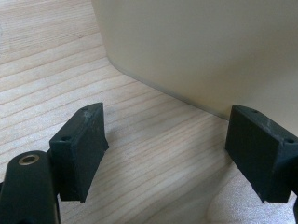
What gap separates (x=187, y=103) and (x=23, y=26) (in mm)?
132

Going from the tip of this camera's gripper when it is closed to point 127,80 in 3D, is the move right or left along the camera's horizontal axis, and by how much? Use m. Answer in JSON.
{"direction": "left", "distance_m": 0.022}

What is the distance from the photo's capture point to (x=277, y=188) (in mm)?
69

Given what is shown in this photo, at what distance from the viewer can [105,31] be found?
0.113 metres

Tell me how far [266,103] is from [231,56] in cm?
2.5

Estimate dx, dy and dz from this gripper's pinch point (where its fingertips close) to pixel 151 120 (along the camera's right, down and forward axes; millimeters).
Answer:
(-8, -2, 3)

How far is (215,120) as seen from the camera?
119mm

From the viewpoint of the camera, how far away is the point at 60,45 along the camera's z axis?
140 mm

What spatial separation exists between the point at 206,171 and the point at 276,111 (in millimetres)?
44

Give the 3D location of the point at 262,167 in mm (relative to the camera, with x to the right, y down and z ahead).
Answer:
(40, 20, 71)

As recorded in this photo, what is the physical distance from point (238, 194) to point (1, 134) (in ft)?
0.416

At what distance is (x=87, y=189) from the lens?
0.237 feet

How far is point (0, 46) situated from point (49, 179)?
127mm

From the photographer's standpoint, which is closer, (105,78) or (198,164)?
(198,164)

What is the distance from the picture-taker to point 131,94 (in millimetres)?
124

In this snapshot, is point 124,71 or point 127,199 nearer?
point 127,199

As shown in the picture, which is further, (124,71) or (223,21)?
(124,71)

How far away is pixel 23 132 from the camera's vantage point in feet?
0.358

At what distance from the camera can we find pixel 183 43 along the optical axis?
0.299ft

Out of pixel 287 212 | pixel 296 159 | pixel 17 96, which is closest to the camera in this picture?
pixel 296 159

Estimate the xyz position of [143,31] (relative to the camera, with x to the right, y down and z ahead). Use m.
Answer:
(-0.003, -0.038, 0.097)

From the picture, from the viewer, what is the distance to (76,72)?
130 millimetres

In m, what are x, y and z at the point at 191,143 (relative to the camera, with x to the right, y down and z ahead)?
(0.023, 0.018, 0.110)

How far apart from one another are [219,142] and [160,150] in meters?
0.033

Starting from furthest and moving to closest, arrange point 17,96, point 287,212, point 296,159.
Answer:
1. point 17,96
2. point 287,212
3. point 296,159

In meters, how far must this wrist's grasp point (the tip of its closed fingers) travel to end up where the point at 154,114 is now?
0.010

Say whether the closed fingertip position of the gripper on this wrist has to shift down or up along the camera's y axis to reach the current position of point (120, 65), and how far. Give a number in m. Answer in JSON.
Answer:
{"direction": "up", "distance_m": 0.037}
